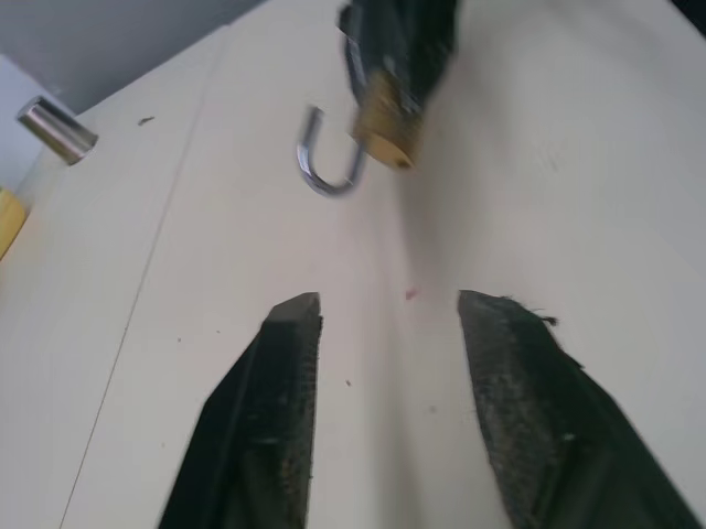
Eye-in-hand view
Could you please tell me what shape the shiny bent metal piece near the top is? It is curved like a hook, similar to the letter J.
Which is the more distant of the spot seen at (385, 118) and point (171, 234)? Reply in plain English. Point (171, 234) is further.
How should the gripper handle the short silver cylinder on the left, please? Grip its sides gently so it doesn't roll.
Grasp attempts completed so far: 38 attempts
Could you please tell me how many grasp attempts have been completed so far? So far, 38 grasp attempts have been completed.
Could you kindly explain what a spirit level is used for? A spirit level is used to check whether a surface is perfectly horizontal or vertical.
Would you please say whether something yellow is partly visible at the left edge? Yes, there is.
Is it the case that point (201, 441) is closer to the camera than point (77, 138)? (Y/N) Y
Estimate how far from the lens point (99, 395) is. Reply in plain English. It's roughly 28.5 cm from the lens.
